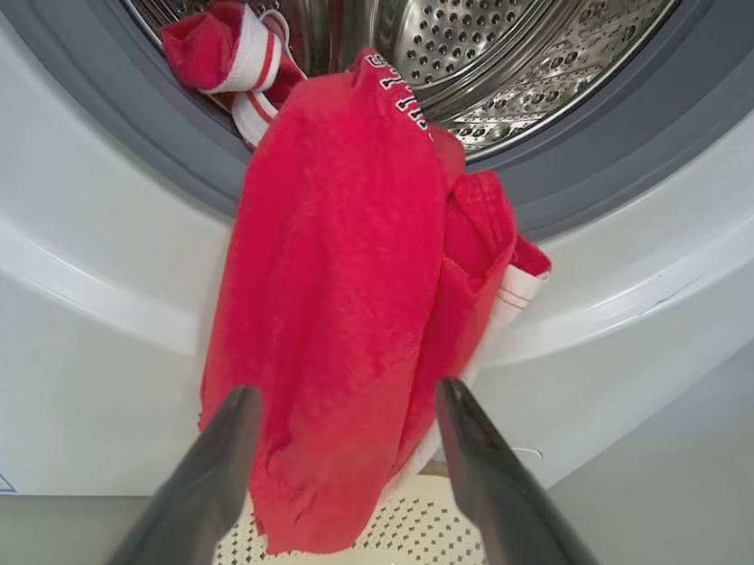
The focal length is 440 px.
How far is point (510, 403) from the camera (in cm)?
31.9
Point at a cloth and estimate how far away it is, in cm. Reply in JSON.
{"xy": [375, 246], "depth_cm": 17.9}
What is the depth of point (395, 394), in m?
0.205
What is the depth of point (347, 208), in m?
0.175
